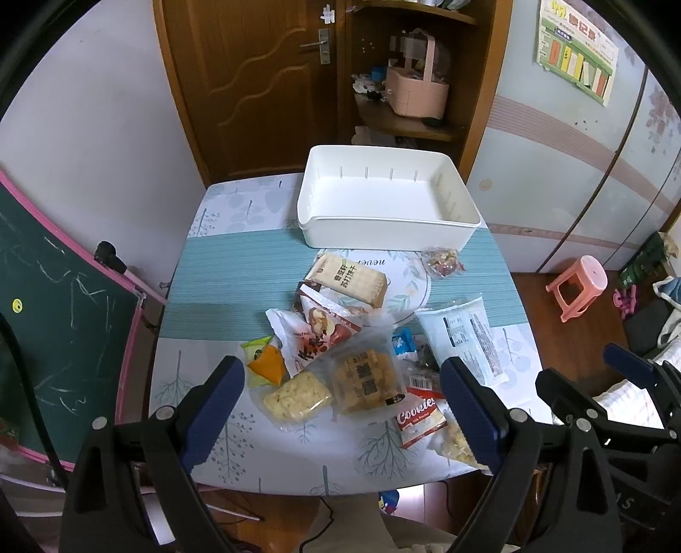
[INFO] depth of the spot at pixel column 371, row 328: 34.2 cm
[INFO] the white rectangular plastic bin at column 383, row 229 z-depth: 41.1 cm
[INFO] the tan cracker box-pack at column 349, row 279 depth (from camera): 41.8 cm
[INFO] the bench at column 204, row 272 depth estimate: 44.6 cm
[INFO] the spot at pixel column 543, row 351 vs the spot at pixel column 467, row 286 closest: The spot at pixel column 467, row 286
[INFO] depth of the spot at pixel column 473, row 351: 31.7 cm
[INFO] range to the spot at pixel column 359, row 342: 32.8 cm
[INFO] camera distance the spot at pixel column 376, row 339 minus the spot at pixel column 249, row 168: -105.3 cm
